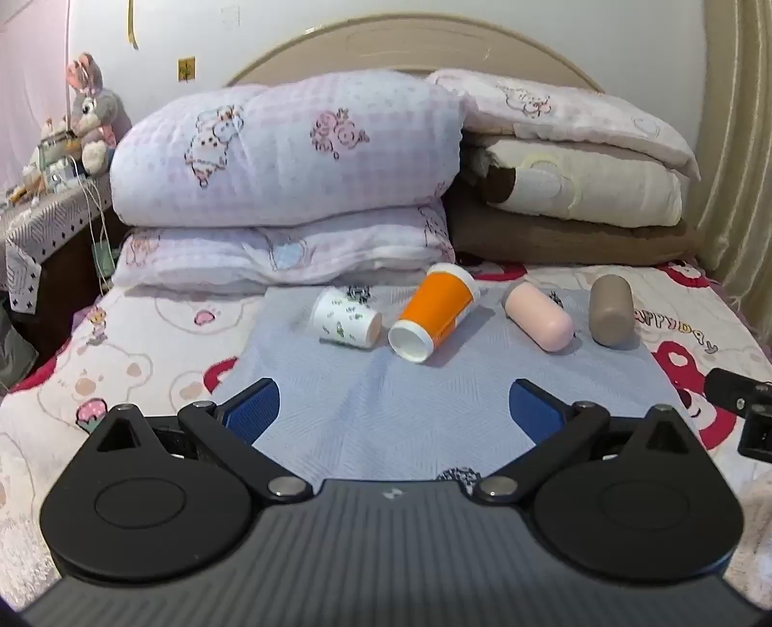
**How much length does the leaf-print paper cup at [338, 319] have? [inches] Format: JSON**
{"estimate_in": 3.8}

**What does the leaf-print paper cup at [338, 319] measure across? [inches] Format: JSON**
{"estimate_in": 2.4}

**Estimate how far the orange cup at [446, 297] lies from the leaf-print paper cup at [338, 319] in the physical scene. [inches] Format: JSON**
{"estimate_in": 5.8}

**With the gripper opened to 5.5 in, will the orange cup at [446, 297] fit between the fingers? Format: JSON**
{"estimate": true}

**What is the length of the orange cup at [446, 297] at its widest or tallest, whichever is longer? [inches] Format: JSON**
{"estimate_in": 6.0}

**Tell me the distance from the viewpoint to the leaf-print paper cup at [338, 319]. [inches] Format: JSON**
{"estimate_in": 18.6}

